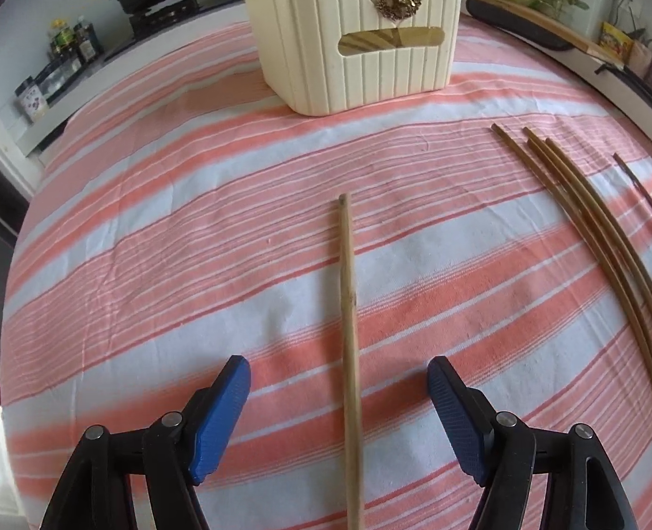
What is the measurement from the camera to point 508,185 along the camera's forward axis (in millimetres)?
159

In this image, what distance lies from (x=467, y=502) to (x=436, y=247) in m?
0.124

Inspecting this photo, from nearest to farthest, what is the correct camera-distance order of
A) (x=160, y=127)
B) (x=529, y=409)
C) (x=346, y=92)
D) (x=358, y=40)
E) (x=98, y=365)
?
(x=529, y=409)
(x=98, y=365)
(x=358, y=40)
(x=346, y=92)
(x=160, y=127)

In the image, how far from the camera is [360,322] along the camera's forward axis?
12.7 centimetres

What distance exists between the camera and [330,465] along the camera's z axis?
0.321ft

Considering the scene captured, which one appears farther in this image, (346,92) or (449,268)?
(346,92)

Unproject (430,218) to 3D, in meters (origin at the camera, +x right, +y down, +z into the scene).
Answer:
(0.056, -0.026, 0.150)

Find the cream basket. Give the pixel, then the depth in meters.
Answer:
(353, 38), 0.158 meters

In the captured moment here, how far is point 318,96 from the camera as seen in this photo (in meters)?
0.192

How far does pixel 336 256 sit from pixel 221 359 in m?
0.074

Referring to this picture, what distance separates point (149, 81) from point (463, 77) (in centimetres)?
44.3

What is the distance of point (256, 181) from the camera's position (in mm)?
175

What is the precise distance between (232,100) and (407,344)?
0.255m

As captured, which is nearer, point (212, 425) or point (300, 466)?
point (212, 425)

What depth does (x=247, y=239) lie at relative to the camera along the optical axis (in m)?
0.154

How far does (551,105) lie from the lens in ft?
0.709

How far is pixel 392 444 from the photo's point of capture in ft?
0.328

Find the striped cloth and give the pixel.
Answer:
[197, 236]

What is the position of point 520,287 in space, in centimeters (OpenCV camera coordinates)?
(10.0, 1.0, 12.6)
